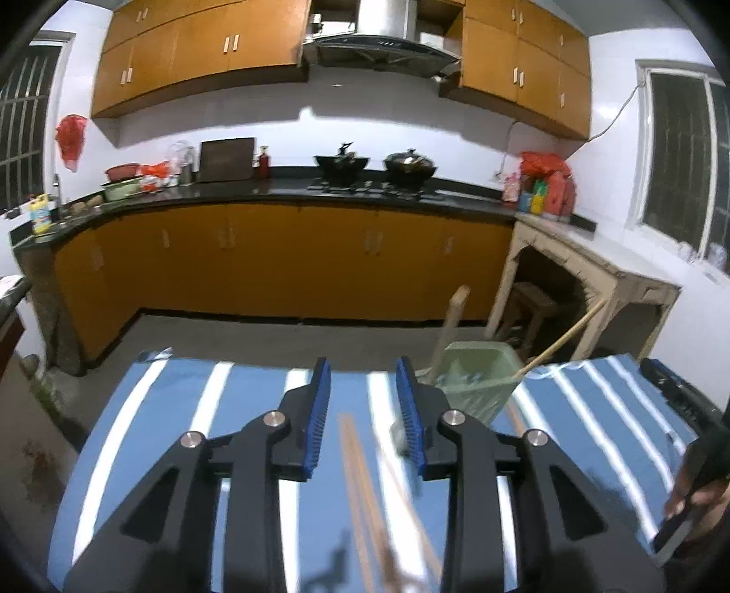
When you look at this photo, can you tell me which of the two, the spot at pixel (200,370) or the spot at pixel (409,120), is positioned farther away from the camera that took it? -> I'd go with the spot at pixel (409,120).
How far off is the spot at pixel (257,127) from the counter at (183,411)? I need it in m. Roughly is fine. -> Estimated: 1.8m.
Where along the depth axis is the counter at (183,411), counting from the camera? I need it in m. Roughly is fine. -> About 0.3m.
What is the distance between the camera and the spot at pixel (257,127)? I need it in m. Roughly is fine. -> It's about 1.5m away.
How far away from the viewer does the spot at pixel (326,158) sit? I need it in m. Roughly is fine. -> Roughly 1.3m from the viewpoint.
I'd like to know how much farther the spot at pixel (370,305) is than the spot at pixel (283,210) from where the camera is. I need it in m. Roughly is fine. -> It's 0.3m deeper.
Can you tell if the spot at pixel (158,227) is more than 0.64m away from the camera? True or false? -> true
What is the distance between the spot at pixel (370,305) and the spot at pixel (283,210), measured point to point? I need it in m. Roughly is fine. -> I get 0.7m.
